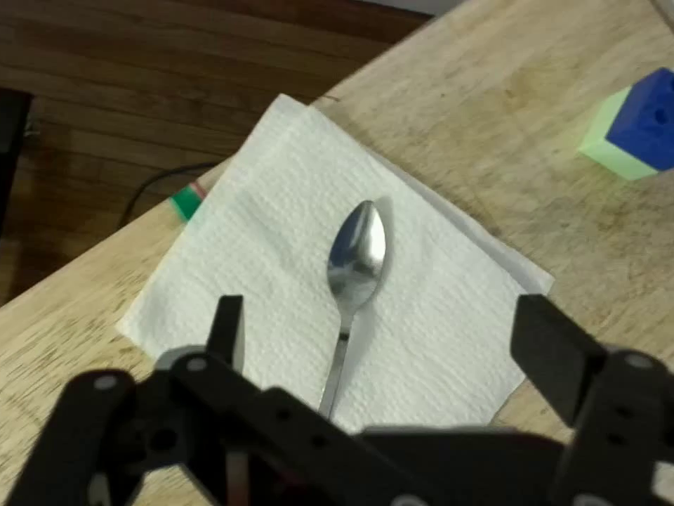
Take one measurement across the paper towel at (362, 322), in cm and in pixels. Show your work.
Actual size ≈ 17.6 cm
Edges: (198, 208), (493, 414)
Size in the image = sqrt((493 - 198)^2 + (414 - 208)^2) = 360 px
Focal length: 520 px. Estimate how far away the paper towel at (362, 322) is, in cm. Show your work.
Distance = focal length * actual size / size in the image = 520 * 17.6 / 360 = 25.4 cm
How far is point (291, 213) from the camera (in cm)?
25.3
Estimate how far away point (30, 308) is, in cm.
24.6
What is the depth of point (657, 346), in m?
0.266
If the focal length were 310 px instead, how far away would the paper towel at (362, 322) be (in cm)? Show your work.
Distance = focal length * actual size / size in the image = 310 * 17.6 / 360 = 15.2 cm
